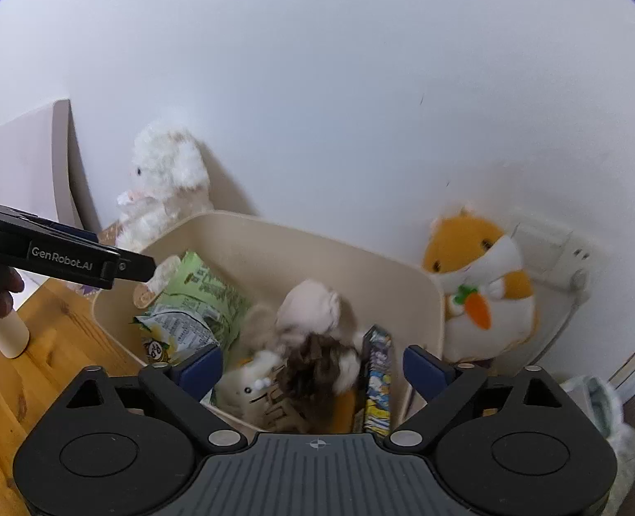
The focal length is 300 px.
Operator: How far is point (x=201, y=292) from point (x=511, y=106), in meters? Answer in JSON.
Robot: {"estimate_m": 0.373}
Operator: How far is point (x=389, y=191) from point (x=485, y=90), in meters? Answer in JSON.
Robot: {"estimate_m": 0.161}
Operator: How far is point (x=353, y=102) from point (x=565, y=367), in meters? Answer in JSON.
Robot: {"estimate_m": 0.494}
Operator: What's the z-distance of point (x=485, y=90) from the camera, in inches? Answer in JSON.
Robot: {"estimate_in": 9.5}
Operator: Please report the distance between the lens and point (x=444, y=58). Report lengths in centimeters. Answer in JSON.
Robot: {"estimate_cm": 23.8}
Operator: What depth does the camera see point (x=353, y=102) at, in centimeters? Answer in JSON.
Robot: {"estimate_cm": 29.8}
